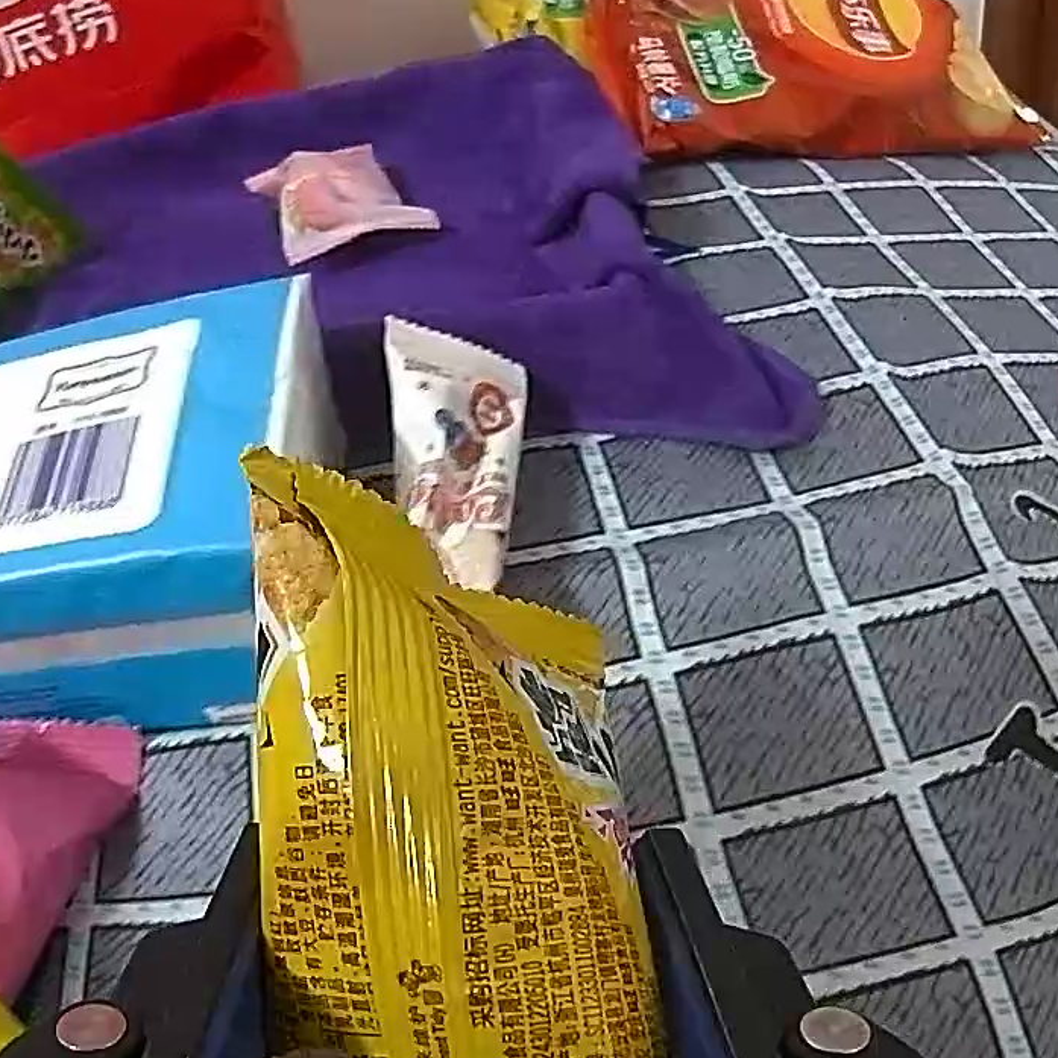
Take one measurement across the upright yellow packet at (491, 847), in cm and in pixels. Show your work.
Physical span ≈ 3.9 cm
Edges: (258, 851), (627, 845)
Span in pixels = √((627 - 258)² + (851 - 845)²) = 369 px
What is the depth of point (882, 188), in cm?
31.1
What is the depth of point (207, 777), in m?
0.190
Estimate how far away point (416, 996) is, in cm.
8.5
